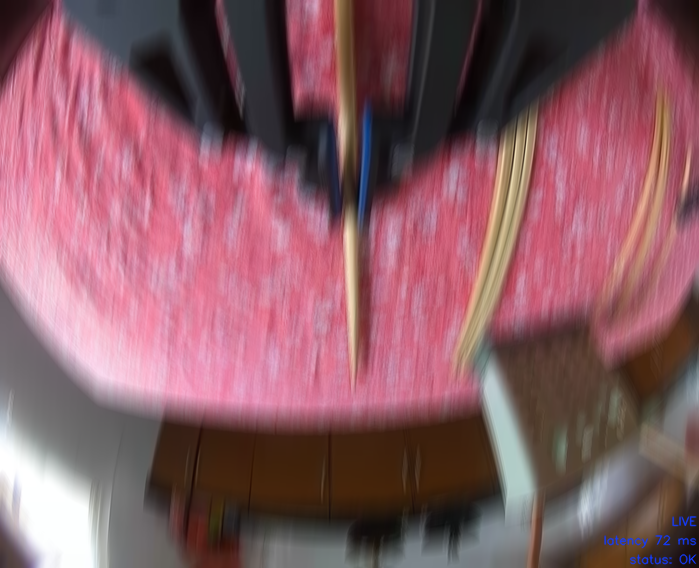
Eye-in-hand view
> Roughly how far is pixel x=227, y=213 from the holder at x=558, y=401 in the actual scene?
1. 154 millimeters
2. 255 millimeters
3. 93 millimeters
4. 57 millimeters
2
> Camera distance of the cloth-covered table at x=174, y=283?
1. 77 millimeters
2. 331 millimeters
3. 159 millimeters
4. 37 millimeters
3
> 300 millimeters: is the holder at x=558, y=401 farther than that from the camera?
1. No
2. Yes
1
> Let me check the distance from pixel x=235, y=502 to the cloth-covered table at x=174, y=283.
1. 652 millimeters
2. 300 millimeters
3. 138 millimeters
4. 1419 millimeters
4
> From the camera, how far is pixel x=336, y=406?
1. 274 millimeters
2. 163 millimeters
1
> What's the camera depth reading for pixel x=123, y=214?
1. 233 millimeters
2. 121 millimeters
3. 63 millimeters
2
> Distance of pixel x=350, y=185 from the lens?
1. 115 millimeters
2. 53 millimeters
1
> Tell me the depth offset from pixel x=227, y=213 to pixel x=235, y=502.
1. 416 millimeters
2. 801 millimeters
2
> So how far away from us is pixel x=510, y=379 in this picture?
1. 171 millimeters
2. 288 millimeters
1
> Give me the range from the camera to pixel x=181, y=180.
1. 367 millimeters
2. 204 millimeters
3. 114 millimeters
3
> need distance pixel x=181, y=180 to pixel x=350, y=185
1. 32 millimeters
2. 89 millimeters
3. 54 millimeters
2
